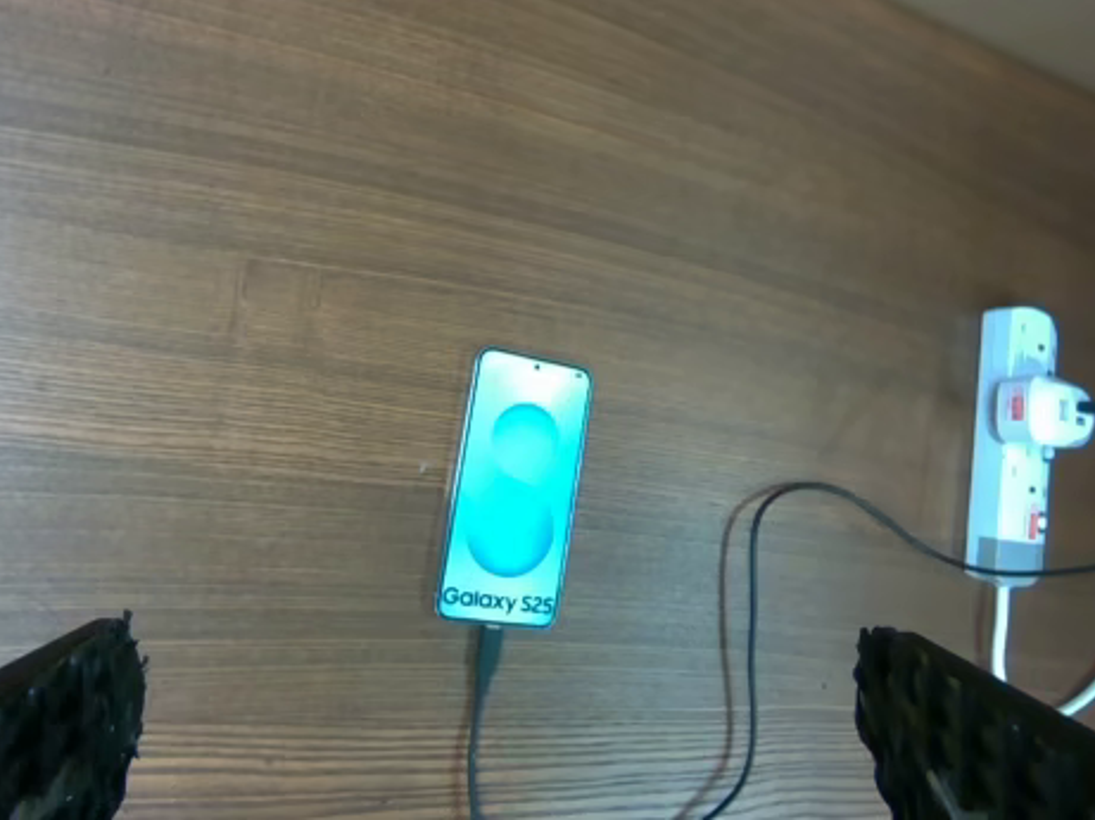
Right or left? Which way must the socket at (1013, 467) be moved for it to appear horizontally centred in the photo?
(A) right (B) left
B
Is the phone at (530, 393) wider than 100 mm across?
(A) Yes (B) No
B
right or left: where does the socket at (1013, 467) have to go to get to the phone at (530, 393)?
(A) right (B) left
B
